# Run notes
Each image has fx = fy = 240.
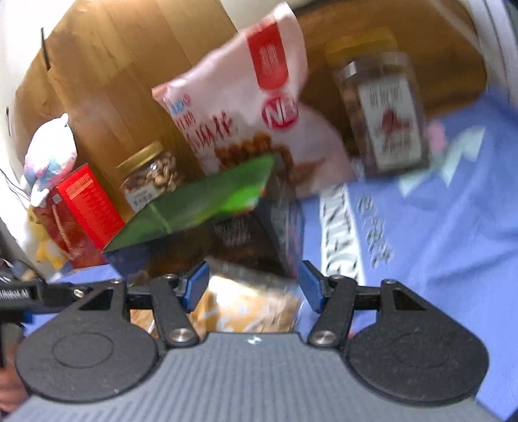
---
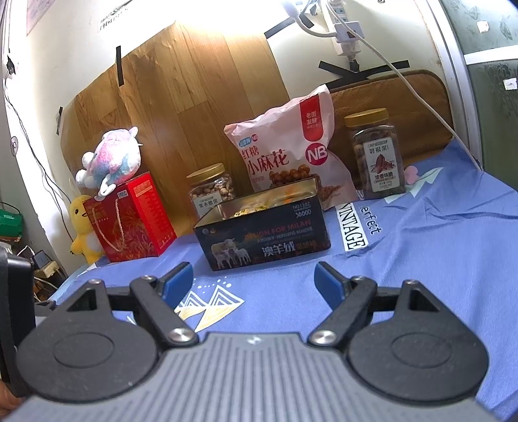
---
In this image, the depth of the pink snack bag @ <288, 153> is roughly 44.9 cm.
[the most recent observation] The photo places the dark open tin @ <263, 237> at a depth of 35.1 cm.
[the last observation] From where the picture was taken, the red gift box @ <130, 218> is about 52.2 cm away.
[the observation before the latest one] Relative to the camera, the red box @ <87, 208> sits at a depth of 39.8 cm.
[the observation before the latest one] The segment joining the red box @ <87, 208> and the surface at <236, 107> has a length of 35.7 cm.
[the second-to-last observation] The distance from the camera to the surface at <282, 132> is 26.3 cm.
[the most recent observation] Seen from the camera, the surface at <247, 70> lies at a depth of 46.8 cm.
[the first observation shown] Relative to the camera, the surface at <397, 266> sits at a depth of 15.3 cm.
